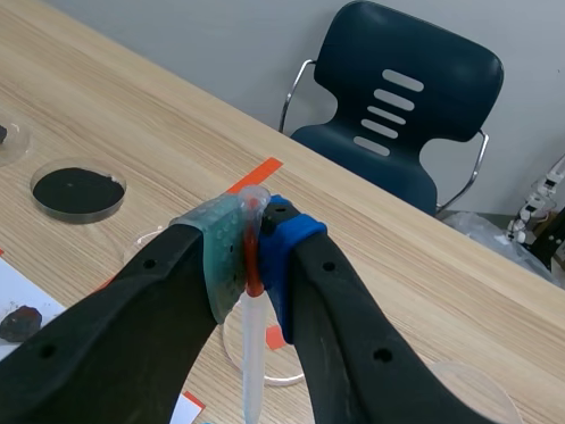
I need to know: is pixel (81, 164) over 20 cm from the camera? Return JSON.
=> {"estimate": true}
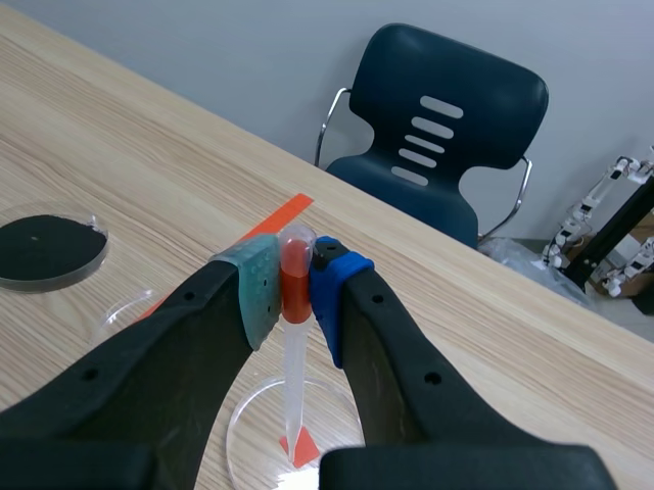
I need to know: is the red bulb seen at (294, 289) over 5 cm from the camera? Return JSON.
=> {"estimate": true}
